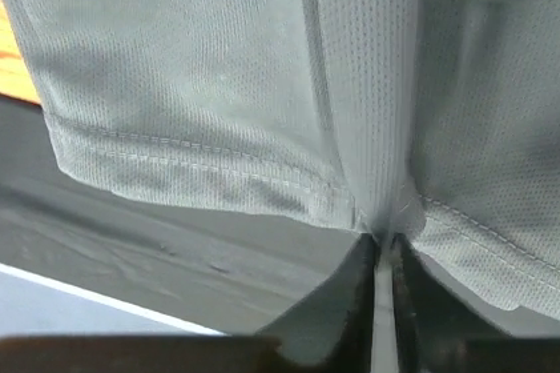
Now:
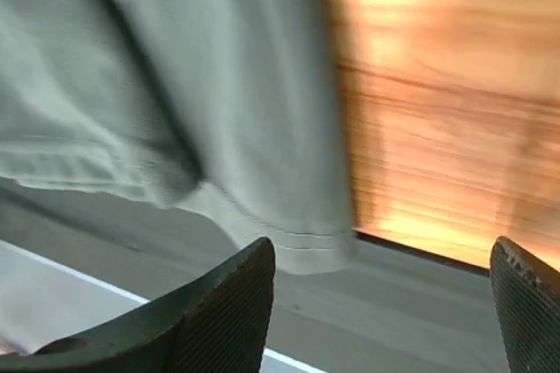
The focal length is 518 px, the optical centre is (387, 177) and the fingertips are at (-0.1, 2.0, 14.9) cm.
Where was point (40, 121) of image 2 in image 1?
[190, 123]
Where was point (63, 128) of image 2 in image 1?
[233, 138]
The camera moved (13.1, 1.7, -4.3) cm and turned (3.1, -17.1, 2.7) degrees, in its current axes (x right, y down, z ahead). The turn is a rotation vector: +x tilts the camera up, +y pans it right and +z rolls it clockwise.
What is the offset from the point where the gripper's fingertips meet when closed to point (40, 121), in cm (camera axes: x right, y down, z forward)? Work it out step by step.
Same point in image 1: (190, 123)
Lens distortion: small
Corrected for the turn = (190, 123) rotated by (-3.1, 17.1, -2.7) degrees = (352, 159)
Disparity in x = 352 - 40 = 312 px
Pixels from centre = 352 - 387 = -35 px
Depth = (focal length × move right - pixels from centre × move ahead) / disparity = (518 × 13.1 - (-35) × (-4.3)) / 312 = (6785.8 - 150.5) / 312 = 6635.3 / 312 = 21.3 cm
Right of the camera ≈ -14.5 cm
Down from the camera ≈ -2.3 cm
Offset = (right, down, depth) - fingertips = (-14.5, -2.3, 21.3) - (-0.1, 2.0, 14.9) = (-14.4, -4.3, 6.4) cm
If I closed now, would that point be between the fingertips? no
